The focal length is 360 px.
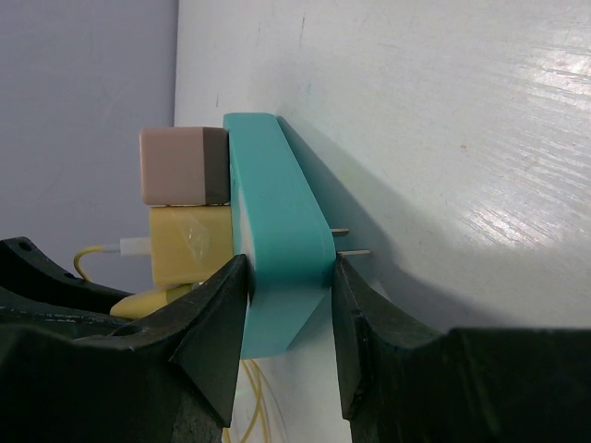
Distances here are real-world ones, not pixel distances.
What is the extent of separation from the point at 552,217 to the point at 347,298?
0.179ft

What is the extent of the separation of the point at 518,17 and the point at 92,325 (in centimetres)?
20.9

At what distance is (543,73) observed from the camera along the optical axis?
0.09m

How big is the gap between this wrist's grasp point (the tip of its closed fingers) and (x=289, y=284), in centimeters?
2.2

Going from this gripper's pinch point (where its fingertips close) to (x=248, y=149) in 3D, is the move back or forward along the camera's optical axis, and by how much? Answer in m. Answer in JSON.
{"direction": "forward", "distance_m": 0.022}

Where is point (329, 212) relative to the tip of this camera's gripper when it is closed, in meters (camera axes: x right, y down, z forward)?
(0.018, -0.022, 0.028)

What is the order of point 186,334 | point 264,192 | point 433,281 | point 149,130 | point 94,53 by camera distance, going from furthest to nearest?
point 94,53, point 149,130, point 264,192, point 433,281, point 186,334

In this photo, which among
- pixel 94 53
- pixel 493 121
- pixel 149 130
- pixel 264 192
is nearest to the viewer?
pixel 493 121

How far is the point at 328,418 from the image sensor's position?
187mm

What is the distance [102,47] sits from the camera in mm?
471

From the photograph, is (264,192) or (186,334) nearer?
(186,334)

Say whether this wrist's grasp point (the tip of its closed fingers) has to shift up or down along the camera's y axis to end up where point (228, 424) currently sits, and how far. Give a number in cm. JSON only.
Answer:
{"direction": "down", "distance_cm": 4.3}

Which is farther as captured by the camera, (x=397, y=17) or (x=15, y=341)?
(x=397, y=17)

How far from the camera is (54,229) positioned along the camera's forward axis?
0.54 meters

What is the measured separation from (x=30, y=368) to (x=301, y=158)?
0.565 feet

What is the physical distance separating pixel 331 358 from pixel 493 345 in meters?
0.16

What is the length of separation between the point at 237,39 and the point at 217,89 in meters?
0.06

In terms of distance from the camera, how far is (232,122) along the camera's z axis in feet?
0.64

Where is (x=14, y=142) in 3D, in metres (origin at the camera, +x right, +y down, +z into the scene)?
(-0.380, -0.102, 0.473)

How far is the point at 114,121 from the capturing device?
51.7 centimetres

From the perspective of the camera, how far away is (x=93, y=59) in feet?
1.55

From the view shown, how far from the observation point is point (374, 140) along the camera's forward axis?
0.14 metres

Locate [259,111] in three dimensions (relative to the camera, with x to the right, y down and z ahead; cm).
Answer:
(-3.0, -7.5, 24.9)

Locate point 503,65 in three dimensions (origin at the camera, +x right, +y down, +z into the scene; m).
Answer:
(0.054, -0.042, 0.096)

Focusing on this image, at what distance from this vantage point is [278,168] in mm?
161

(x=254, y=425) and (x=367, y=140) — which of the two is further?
(x=254, y=425)

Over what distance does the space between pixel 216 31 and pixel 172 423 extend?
0.34 m
